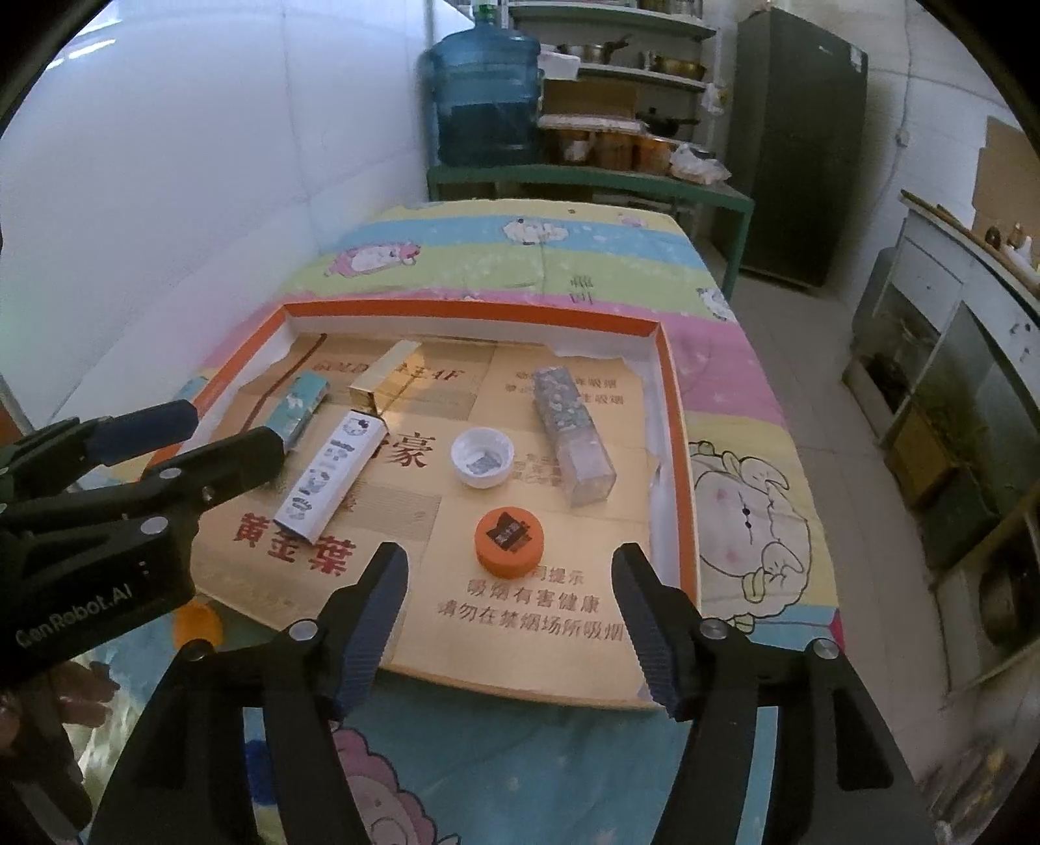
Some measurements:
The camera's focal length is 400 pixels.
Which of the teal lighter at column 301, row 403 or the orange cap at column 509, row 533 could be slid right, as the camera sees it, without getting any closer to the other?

The orange cap.

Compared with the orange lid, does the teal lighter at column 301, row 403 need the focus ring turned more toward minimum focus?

No.

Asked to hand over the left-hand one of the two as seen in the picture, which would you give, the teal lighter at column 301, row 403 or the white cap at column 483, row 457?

The teal lighter.

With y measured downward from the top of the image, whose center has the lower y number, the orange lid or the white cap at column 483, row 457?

The white cap.

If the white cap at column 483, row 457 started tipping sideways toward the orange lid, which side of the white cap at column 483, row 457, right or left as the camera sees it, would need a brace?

Left.

